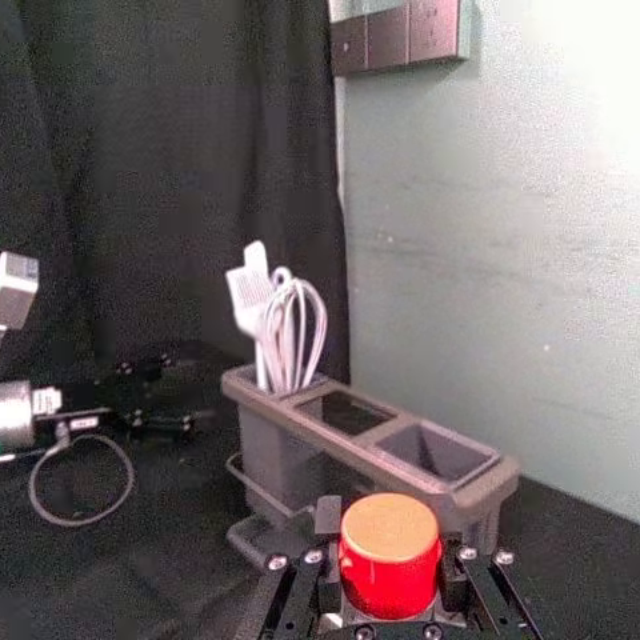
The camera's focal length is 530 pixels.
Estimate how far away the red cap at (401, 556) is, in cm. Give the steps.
Actual size ≈ 2.5 cm
Edge pixels: (339, 556), (440, 556)
Size in pixels = 440 − 339 = 101 px
Distance = focal length × actual size / size in pixels = 530 × 2.5 / 101 = 13.1 cm
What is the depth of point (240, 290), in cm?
39.3
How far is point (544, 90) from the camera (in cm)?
74.0
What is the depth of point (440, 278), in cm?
93.6
